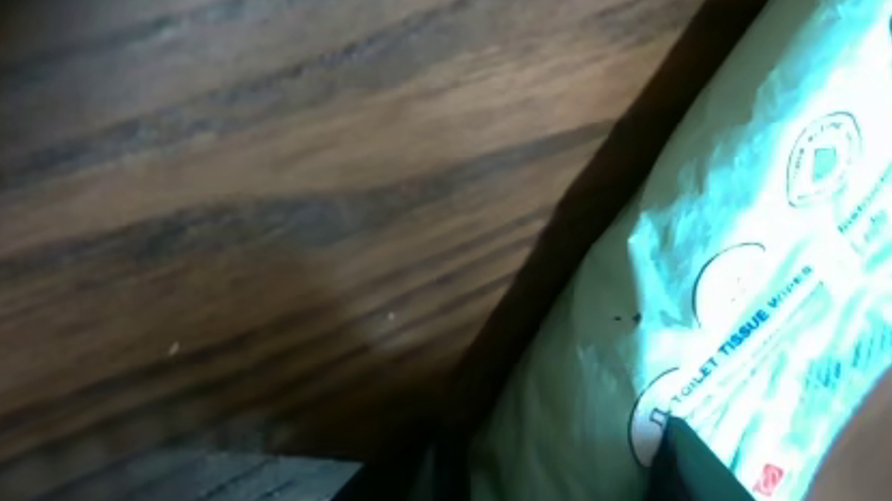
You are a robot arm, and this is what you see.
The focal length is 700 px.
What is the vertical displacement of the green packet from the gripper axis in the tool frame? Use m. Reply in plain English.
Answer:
Roughly 0.020 m up.
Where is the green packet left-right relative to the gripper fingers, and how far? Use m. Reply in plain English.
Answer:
Around 0.025 m to the right.
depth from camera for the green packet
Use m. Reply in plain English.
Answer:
The camera is 0.089 m from the green packet.
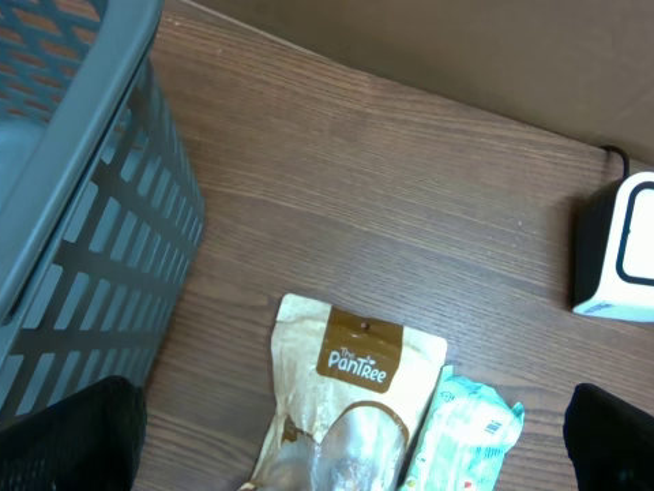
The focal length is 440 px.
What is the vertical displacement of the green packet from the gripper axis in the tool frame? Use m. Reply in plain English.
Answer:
Roughly 0.230 m down.
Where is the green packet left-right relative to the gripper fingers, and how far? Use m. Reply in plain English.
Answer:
Around 0.103 m to the right.
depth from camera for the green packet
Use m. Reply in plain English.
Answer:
The camera is 0.374 m from the green packet.
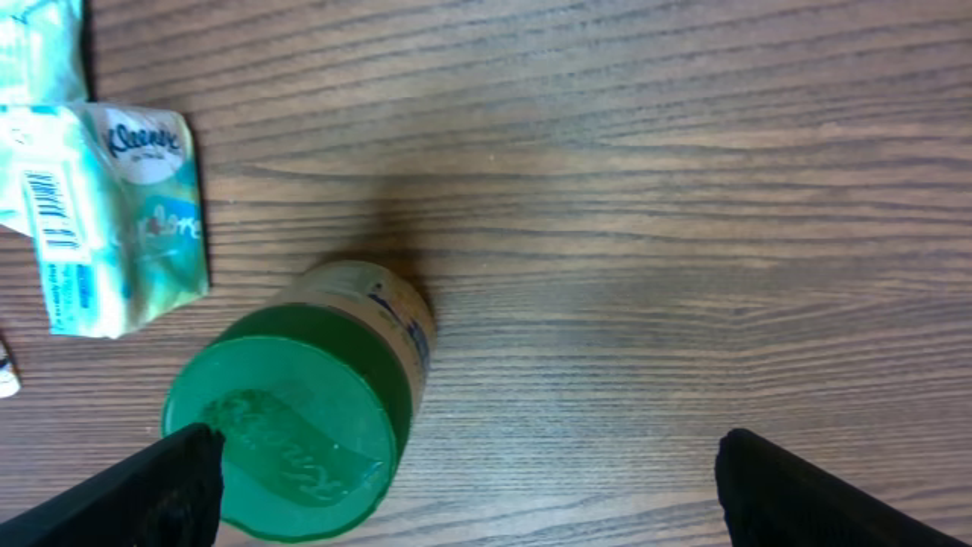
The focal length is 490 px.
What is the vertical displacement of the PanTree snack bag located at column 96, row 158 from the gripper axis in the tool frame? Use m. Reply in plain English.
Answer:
Roughly 0.040 m up.
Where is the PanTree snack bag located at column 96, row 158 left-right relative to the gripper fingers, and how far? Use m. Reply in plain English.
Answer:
Around 0.120 m to the left.
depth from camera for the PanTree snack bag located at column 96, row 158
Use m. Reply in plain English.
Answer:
The camera is 0.151 m from the PanTree snack bag located at column 96, row 158.
